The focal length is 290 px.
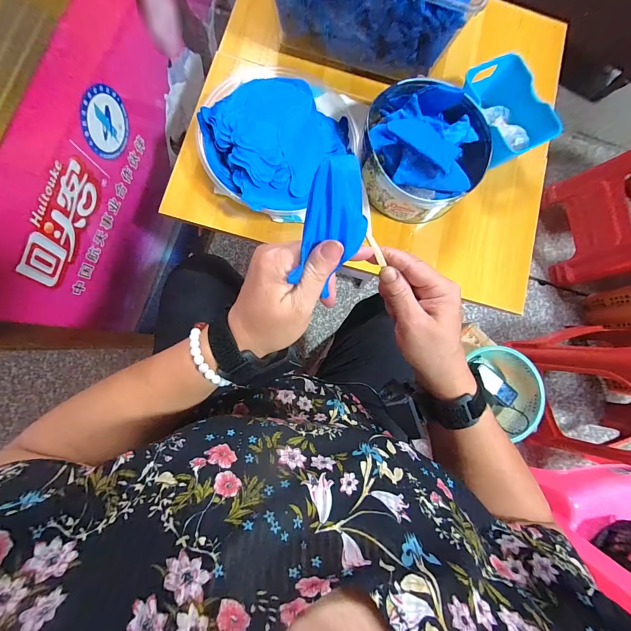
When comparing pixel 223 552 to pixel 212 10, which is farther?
pixel 212 10

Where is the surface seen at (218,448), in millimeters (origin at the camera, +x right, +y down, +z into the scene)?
(-69, 94, 205)

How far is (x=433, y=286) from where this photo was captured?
0.254 m

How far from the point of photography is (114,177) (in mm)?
449

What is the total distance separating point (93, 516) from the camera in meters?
0.168

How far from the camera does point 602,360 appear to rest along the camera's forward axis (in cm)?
71.6

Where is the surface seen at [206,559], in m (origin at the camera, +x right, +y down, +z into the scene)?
(-0.056, 0.127, 0.150)

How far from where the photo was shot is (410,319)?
0.250 metres

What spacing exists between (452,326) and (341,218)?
13.5 cm

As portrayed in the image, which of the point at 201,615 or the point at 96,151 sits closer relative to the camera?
the point at 201,615

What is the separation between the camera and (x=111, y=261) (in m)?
0.497

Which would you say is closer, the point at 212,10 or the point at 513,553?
the point at 513,553

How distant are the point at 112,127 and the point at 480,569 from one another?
636 mm

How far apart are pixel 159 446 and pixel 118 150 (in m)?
0.462

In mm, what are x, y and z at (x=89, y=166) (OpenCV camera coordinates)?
(-313, -206, 401)

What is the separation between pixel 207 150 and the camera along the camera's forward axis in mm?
421

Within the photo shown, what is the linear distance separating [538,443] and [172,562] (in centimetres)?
106.7

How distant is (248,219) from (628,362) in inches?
34.32

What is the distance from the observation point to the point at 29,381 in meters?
0.815

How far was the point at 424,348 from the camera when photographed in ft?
0.823

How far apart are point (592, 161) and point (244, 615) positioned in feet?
4.946

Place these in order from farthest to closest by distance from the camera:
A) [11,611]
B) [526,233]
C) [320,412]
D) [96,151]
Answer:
[526,233] > [96,151] > [320,412] > [11,611]

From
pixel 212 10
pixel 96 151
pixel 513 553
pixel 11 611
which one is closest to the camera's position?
pixel 11 611
